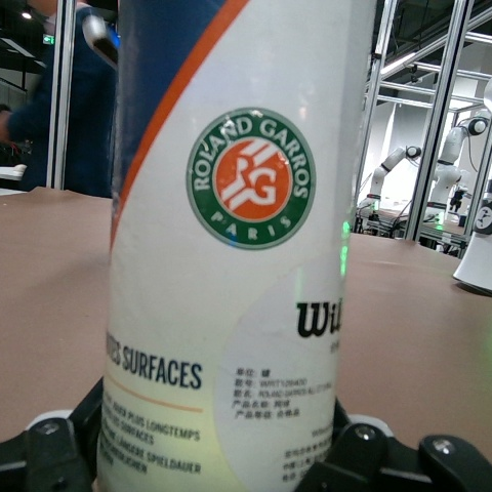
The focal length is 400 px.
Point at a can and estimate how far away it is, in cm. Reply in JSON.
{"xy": [241, 91], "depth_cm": 8.3}
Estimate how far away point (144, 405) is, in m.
0.092
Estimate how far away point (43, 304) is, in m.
0.335
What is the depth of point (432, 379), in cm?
30.0
